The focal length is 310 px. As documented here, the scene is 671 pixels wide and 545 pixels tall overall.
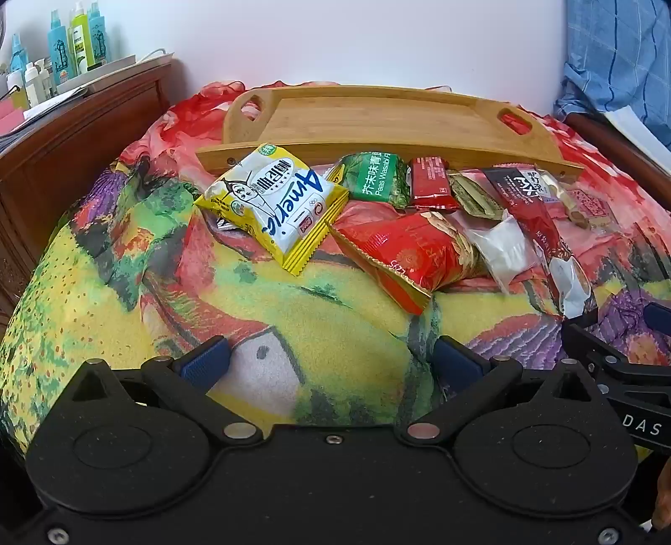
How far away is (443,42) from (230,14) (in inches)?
19.01

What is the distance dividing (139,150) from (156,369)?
386 mm

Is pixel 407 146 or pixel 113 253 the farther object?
pixel 407 146

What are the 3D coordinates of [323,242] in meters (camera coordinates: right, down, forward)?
(-0.006, -0.014, 0.197)

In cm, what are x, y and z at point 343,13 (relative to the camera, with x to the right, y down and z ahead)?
(2.3, -53.7, 51.2)

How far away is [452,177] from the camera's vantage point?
0.765 feet

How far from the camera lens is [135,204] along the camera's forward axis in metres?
0.233

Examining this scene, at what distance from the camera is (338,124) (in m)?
0.326

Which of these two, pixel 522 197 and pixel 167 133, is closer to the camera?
pixel 522 197

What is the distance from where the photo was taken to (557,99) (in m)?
0.595

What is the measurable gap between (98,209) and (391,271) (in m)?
0.295

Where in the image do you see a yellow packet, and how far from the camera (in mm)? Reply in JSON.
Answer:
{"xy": [273, 205], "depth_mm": 190}

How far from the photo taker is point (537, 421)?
5.4cm

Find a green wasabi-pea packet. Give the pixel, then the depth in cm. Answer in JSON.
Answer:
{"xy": [374, 180], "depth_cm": 21.8}

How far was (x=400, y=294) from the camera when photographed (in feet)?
0.472

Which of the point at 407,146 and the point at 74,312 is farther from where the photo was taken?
the point at 407,146

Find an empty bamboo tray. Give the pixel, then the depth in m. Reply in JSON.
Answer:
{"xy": [376, 112], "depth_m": 0.364}

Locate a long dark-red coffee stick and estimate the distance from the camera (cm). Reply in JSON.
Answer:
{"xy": [542, 234], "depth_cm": 18.1}

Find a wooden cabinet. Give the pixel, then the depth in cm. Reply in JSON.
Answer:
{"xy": [83, 126], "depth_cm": 30.4}

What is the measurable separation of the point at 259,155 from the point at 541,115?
0.817 m

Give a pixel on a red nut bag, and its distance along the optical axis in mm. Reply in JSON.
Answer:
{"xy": [412, 255], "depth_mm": 140}

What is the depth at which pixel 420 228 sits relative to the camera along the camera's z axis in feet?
0.499

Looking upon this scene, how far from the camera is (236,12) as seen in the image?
496mm
